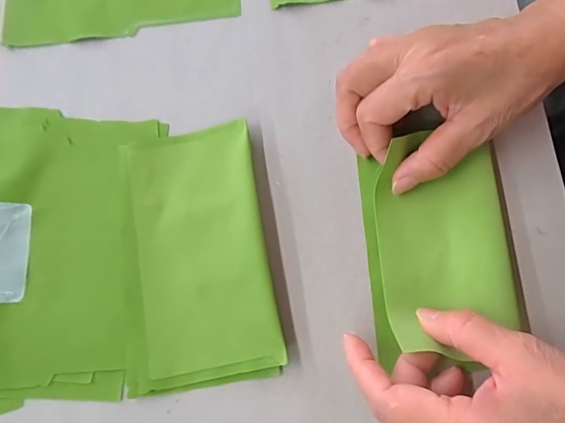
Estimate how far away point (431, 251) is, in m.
0.25
